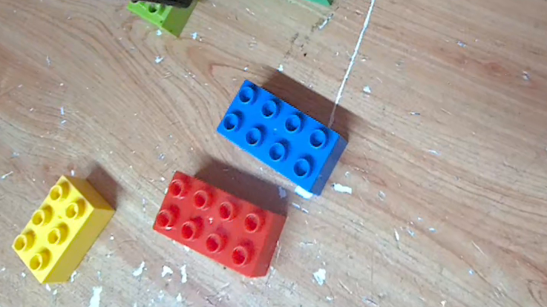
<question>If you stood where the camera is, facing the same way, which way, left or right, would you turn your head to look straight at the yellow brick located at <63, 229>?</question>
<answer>Left</answer>
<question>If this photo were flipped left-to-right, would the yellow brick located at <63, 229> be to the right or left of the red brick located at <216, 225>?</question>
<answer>Right</answer>
